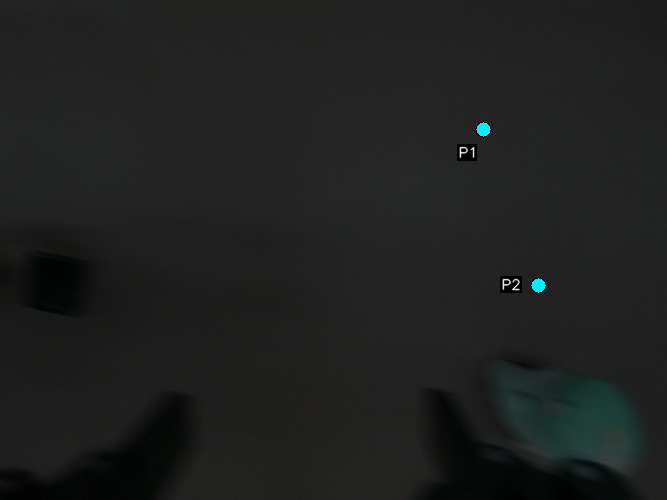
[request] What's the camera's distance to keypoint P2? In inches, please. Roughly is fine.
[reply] 23 inches
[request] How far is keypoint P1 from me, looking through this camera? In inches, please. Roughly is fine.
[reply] 22 inches
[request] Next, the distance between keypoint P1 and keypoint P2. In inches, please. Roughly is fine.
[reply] 9 inches
